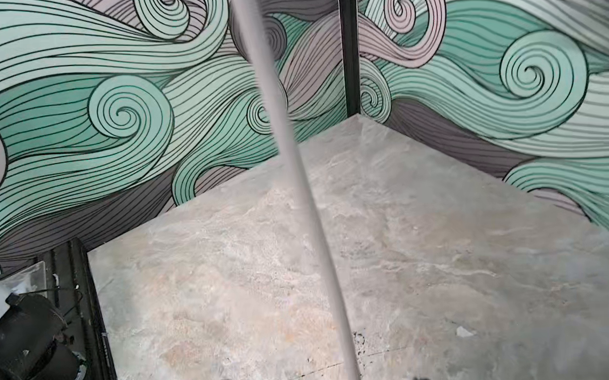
- Who's closer to the camera, point <326, 242> or point <590, 348>?
- Point <590, 348> is closest.
- Checking: how far is point <49, 84> from my camera right now?
- About 58.0 cm from the camera.
- I'm wondering how far point <202, 259> is from point <360, 105>.
- 60.3 cm or so.
- Tell me which of point <360, 105> and point <289, 13> is more distant from the lens.
- Point <360, 105> lies farther out.
- Please report the distance between the lens and point <202, 259>.
- Roughly 59.6 cm.
- Quick one: depth of point <271, 257>?
- It's roughly 57.3 cm from the lens.
